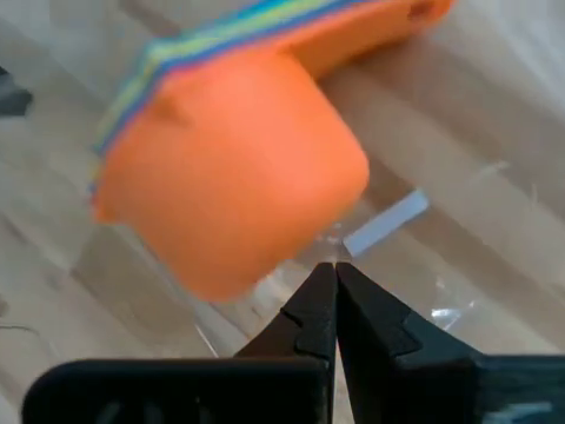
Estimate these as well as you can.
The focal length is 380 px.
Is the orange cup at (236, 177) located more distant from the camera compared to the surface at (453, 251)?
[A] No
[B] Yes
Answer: A
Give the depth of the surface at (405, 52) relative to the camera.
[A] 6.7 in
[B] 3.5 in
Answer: A
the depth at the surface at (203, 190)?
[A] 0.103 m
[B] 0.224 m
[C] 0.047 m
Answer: A
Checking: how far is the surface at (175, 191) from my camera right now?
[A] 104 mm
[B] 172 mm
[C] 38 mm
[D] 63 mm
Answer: A
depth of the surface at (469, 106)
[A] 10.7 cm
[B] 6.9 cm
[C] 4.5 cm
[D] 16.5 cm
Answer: D
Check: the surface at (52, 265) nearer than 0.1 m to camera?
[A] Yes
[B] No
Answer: B
